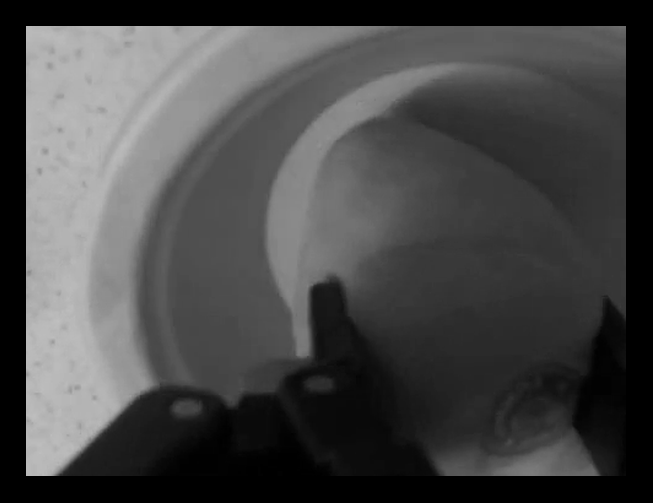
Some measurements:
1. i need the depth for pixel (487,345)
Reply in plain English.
About 0.144 m from the camera.
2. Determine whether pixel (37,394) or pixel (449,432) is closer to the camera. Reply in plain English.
It's pixel (449,432).
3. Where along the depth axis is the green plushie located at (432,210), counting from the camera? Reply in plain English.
Looks like 0.152 m.
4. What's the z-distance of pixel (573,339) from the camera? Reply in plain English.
Roughly 0.147 m.
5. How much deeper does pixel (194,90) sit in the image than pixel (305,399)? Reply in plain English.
That's about 0.037 m.
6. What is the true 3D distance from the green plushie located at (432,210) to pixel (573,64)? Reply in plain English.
Somewhere around 0.049 m.
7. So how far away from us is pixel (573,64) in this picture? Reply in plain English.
I'd estimate 0.177 m.
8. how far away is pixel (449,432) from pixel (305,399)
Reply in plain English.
Close to 0.035 m.
